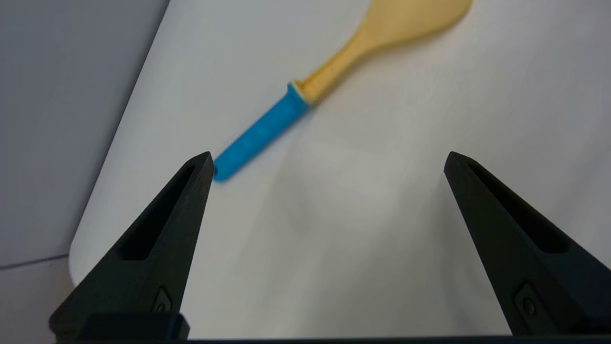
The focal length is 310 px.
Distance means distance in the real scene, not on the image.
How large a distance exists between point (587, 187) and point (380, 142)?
0.094 metres

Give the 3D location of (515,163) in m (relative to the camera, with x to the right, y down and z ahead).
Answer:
(0.098, -0.006, 0.146)

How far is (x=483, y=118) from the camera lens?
151 mm

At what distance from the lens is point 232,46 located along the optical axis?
0.202 metres

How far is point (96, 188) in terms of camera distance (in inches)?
9.39

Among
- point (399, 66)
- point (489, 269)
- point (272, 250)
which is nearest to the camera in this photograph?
point (489, 269)

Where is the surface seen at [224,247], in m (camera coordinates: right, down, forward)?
(-0.055, 0.046, 0.197)

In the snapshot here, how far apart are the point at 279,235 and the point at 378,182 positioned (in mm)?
66

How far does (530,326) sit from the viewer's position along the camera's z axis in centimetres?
7.5

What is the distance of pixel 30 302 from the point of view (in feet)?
0.768

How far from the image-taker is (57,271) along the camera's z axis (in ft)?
0.795

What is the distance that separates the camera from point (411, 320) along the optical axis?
0.158 metres

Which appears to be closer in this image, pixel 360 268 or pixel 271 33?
pixel 360 268

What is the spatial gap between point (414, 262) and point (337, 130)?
82mm

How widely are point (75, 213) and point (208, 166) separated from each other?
0.192 meters

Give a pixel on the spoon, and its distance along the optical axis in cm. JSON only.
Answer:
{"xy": [306, 93], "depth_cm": 17.2}

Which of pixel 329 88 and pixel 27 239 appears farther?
pixel 27 239

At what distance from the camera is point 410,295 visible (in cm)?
15.9
